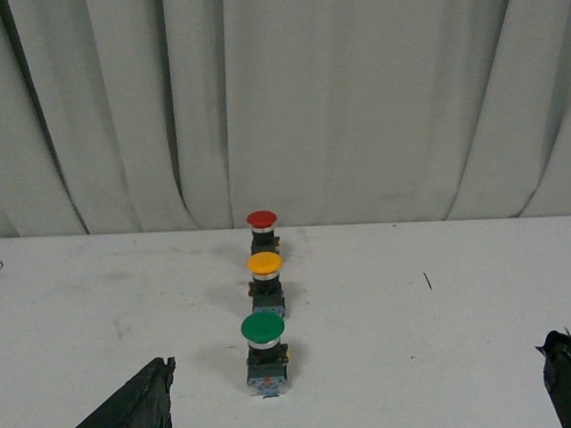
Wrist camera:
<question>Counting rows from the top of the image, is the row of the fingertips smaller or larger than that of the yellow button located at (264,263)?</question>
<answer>larger</answer>
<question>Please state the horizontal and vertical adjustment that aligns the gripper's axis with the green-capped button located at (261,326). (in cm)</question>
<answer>4.5 to the left and 18.9 down</answer>
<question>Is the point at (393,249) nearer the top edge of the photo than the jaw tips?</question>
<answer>yes</answer>
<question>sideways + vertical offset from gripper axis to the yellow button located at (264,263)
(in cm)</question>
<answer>5.0 to the left and 18.1 down</answer>
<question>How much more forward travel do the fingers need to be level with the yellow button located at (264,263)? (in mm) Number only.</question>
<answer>344</answer>
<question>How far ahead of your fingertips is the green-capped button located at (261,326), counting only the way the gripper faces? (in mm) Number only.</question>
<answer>248</answer>
